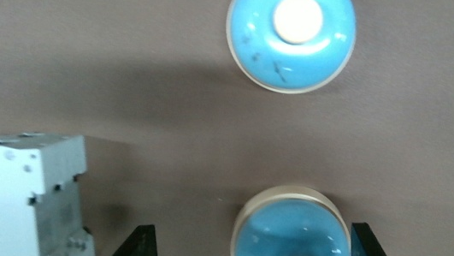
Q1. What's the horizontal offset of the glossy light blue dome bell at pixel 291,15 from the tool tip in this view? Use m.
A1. Right 0.017 m.

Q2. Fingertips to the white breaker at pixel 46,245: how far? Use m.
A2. 0.098 m.

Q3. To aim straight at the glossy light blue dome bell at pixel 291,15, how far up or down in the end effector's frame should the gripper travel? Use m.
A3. Up 0.100 m.

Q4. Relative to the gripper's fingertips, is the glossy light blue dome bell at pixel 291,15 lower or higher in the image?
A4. Higher.

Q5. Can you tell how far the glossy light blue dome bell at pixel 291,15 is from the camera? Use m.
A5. 0.135 m.

